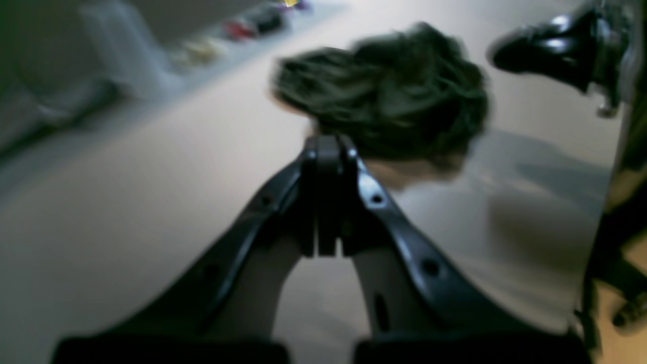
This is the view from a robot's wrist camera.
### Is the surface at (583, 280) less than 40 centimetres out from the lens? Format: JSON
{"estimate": true}

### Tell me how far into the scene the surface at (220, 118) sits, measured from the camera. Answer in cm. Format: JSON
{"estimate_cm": 44.3}

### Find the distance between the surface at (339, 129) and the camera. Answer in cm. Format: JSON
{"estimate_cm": 37.3}

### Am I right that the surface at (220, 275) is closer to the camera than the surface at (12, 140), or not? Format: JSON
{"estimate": true}

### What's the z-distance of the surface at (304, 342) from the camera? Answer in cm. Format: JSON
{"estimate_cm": 22.1}

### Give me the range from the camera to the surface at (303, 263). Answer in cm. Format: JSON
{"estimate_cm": 26.7}

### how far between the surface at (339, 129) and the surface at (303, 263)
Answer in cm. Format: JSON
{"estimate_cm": 18.9}

